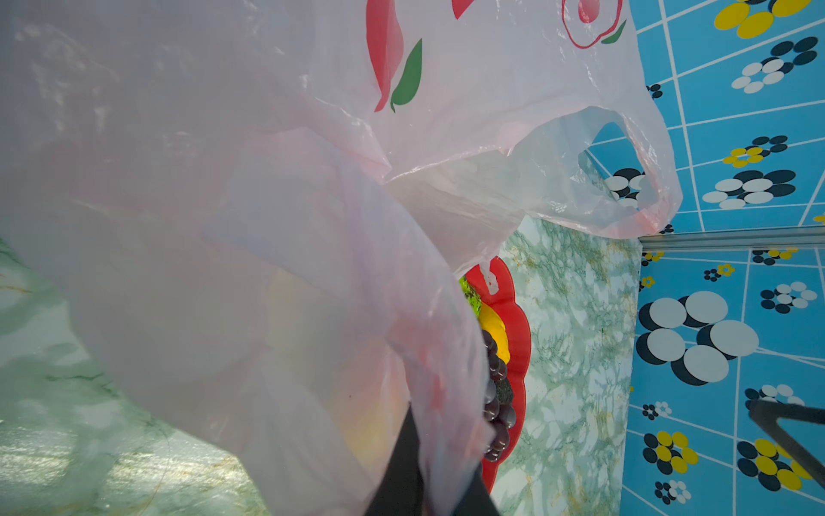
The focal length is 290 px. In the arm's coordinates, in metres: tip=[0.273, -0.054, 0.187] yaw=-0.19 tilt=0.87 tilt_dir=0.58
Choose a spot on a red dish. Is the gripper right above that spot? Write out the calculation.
Red dish: pixel (502, 299)
Spot straight below the gripper: (280, 327)
Gap right in the picture ≈ 0.227 m
Gap up in the picture ≈ 0.009 m
Picture right, in the arm's axes = (cos(yaw), sin(yaw)) = (cos(-0.19), sin(-0.19)) = (0.982, -0.189)
Picture up, in the arm's axes = (-sin(yaw), cos(yaw)) = (0.189, 0.982)
Move = gap right × picture right + gap up × picture up = 0.227 × (0.982, -0.189) + 0.009 × (0.189, 0.982) = (0.225, -0.034) m
Goal = tip + move = (0.273, -0.054) + (0.225, -0.034) = (0.498, -0.088) m
Distance to move = √(0.225² + (-0.034)²) = 0.228 m
Lined up (within 0.02 m)? 0.228 ≥ 0.02, so no
